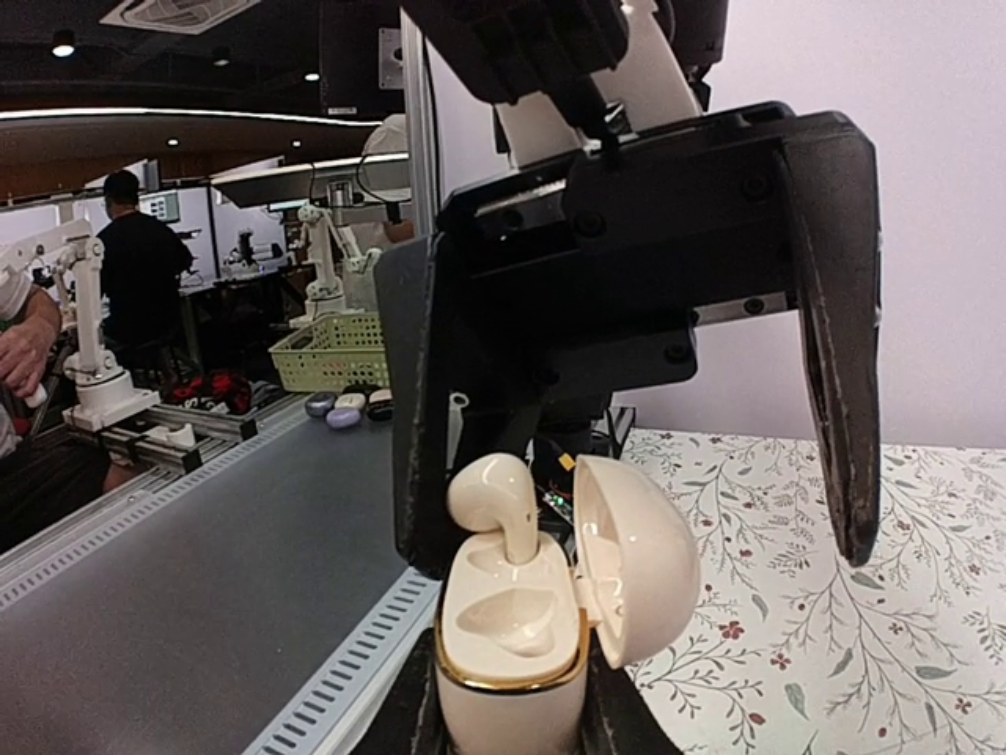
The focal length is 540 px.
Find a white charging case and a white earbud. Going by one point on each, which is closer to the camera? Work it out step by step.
White charging case: pixel (514, 625), depth ~ 7.8 cm
White earbud: pixel (491, 496), depth ~ 9.9 cm
Depths: 7.8 < 9.9
Answer: white charging case
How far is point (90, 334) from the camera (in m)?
0.67
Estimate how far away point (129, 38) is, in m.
2.73
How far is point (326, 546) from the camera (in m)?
0.47
